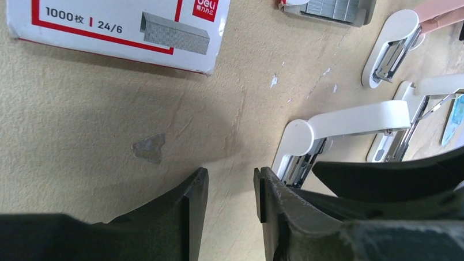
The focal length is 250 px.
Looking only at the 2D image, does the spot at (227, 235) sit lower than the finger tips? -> yes
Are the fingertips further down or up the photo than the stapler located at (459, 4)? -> down
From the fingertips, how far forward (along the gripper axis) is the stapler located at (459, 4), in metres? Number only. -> 0.106
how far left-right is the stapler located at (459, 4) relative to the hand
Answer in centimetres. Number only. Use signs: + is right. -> 16.1
